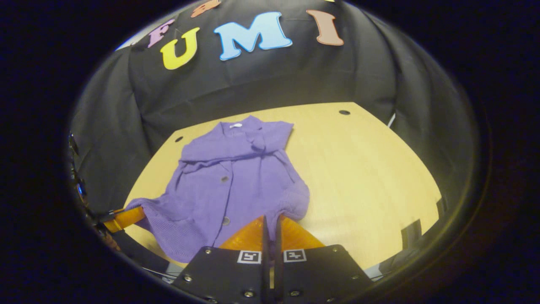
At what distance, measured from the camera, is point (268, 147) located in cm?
37.3

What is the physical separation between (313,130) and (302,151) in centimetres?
12.8

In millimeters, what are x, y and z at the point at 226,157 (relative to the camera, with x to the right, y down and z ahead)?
(-128, 6, 379)

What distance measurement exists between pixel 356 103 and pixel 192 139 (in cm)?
88.9

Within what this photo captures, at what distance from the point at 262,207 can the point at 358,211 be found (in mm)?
199

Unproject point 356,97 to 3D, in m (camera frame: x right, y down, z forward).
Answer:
(0.466, -0.358, 0.566)

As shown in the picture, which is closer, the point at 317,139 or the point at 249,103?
the point at 317,139

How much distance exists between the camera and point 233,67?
0.518 meters

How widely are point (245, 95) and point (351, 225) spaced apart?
71.7 centimetres

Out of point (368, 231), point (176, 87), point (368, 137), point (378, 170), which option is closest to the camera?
point (368, 231)

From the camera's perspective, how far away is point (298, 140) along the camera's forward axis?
41.8 cm

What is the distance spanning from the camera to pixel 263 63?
1.642 ft

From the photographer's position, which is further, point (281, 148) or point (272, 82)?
point (272, 82)

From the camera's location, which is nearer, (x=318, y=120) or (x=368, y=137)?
(x=368, y=137)

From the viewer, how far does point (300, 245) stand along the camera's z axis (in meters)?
0.081

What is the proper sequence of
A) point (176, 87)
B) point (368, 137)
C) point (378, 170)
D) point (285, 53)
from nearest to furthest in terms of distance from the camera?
point (378, 170) < point (368, 137) < point (285, 53) < point (176, 87)

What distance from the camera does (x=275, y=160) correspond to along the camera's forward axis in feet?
1.170

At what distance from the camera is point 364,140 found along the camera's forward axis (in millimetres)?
356

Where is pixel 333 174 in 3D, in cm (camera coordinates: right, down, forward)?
(14.8, 5.1, 29.3)

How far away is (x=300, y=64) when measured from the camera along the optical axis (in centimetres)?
49.1

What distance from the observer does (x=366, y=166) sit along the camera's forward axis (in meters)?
0.284

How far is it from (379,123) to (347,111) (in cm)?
16.5

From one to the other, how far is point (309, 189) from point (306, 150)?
14.1 centimetres
